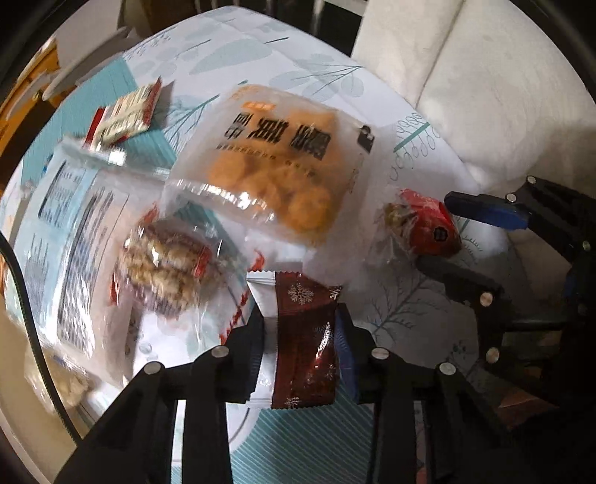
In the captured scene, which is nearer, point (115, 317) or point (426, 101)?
point (115, 317)

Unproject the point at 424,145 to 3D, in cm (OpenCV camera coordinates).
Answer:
(11.7, -9.8, 17.0)

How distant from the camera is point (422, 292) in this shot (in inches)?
5.80

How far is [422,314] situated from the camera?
14.5cm

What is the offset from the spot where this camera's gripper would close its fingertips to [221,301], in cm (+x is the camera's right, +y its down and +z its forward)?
(-4.6, -0.5, 0.4)

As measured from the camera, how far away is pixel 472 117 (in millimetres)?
118

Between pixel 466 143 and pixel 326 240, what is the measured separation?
0.16 meters

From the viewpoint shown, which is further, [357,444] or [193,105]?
[193,105]

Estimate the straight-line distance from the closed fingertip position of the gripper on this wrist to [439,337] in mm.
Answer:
115

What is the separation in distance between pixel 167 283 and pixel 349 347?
92 mm

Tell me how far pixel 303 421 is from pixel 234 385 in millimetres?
97

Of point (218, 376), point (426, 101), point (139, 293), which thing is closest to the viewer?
point (218, 376)

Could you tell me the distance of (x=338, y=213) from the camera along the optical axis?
0.12 m

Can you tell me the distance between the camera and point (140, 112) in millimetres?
132

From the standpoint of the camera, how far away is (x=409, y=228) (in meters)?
0.12

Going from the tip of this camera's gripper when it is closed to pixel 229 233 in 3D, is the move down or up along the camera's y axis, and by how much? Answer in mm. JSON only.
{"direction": "up", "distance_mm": 47}

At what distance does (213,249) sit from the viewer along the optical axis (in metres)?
0.13

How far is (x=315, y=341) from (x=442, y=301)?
111 mm

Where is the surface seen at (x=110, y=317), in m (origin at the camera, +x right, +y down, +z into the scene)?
(-0.117, 0.041, 0.105)

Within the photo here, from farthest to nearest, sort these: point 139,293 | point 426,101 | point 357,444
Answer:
1. point 426,101
2. point 357,444
3. point 139,293

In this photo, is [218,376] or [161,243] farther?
[161,243]

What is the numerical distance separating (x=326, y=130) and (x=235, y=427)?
19.6 cm

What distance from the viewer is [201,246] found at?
12.5 cm

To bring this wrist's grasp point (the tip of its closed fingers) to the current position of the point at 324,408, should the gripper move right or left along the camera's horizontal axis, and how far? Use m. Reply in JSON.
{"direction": "right", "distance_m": 0.019}

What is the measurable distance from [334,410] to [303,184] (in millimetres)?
145

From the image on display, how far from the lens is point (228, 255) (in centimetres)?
13.9

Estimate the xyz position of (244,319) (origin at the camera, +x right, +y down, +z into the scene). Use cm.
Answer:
(-3.1, 4.1, 13.2)
